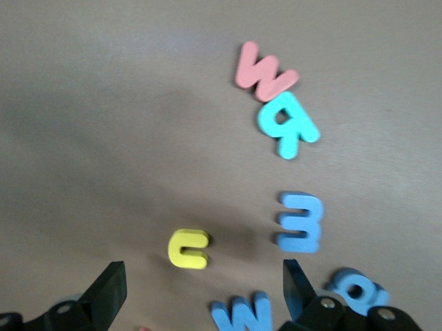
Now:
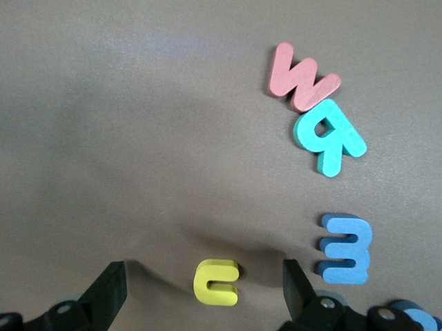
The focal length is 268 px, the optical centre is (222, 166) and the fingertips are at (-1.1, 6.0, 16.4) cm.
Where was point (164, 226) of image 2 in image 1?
[144, 199]
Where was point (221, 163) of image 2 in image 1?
[194, 145]
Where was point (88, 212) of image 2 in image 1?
[78, 184]
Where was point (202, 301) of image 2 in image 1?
[174, 264]
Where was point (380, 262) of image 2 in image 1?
[330, 234]
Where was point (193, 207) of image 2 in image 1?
[170, 183]
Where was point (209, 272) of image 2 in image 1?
[182, 239]
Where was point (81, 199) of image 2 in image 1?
[72, 173]
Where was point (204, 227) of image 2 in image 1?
[179, 201]
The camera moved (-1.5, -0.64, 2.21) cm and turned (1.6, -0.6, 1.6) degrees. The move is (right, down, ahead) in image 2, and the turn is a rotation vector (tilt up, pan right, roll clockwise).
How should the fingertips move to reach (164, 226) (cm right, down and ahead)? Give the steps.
In image 1: (144, 199)
Lens distortion: small
Without the rotation = (144, 199) rotated by (-1.6, 0.6, -1.6) degrees = (148, 209)
Shift in y = 209 - 226 = -17 px
Pixels from centre = 209 - 166 = 43 px
Depth = (focal length * move down - pixels from centre * move ahead) / shift = (268 * (-0.64) - 43 * 2.21) / (-17) = (-171.52 - 95.03) / (-17) = -266.55 / (-17) = 15.7 cm
Right of the camera = (x - centre x) * depth / focal length = (164 - 222) * 15.7 / 268 = -3.4 cm
Down from the camera = (y - centre y) * depth / focal length = (226 - 166) * 15.7 / 268 = 3.5 cm
From the fingertips = (right, down, depth) - fingertips = (-3.4, 3.5, 15.7) - (-1.1, 6.0, 16.4) = (-2.3, -2.5, -0.7) cm
Between the fingers? no
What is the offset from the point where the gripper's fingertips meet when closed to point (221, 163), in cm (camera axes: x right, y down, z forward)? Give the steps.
In image 1: (194, 145)
Lens distortion: small
Without the rotation = (194, 145) rotated by (-1.6, 0.6, -1.6) degrees = (196, 153)
Shift in x = 196 - 221 = -25 px
Pixels from centre = 196 - 222 = -26 px
Depth = (focal length * move right - pixels from centre * move ahead) / shift = (268 * (-1.5) - (-26) * 2.21) / (-25) = (-402 - (-57.46)) / (-25) = -344.54 / (-25) = 13.8 cm
Right of the camera = (x - centre x) * depth / focal length = (221 - 222) * 13.8 / 268 = -0.1 cm
Down from the camera = (y - centre y) * depth / focal length = (163 - 166) * 13.8 / 268 = -0.2 cm
From the fingertips = (right, down, depth) - fingertips = (-0.1, -0.2, 13.8) - (-1.1, 6.0, 16.4) = (1.0, -6.2, -2.6) cm
Between the fingers? no
